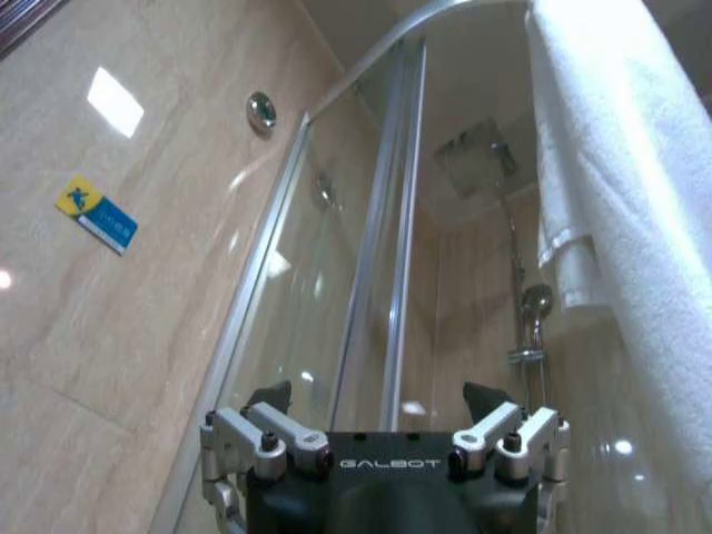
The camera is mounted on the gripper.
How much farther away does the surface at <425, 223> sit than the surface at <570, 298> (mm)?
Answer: ~1112 millimeters
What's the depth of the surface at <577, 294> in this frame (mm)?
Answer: ~484 millimeters
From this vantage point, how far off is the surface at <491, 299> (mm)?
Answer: ~1373 millimeters
